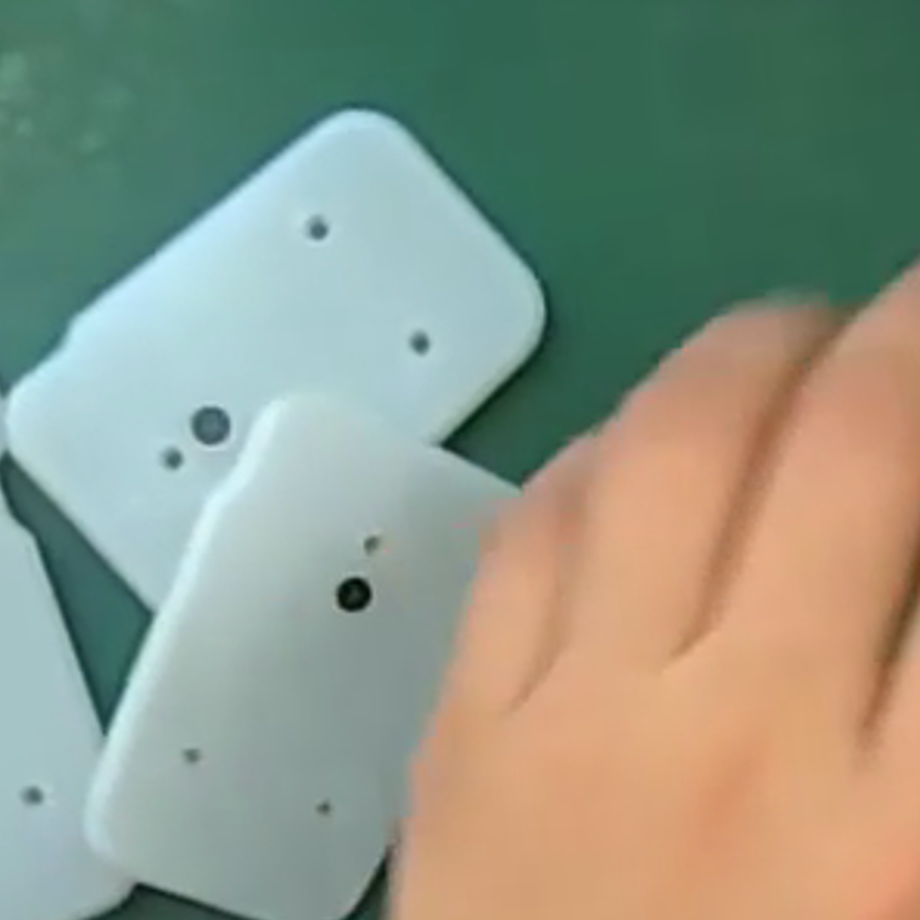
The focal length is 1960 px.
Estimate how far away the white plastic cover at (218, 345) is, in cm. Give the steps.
Edge pixels: (73, 524), (474, 203)
Actual span ~ 7.0 cm
Apparent span = sqrt((474 - 73)**2 + (524 - 203)**2) = 514 px
Depth = focal length * actual span / apparent span = 1960 * 7.0 / 514 = 26.7 cm
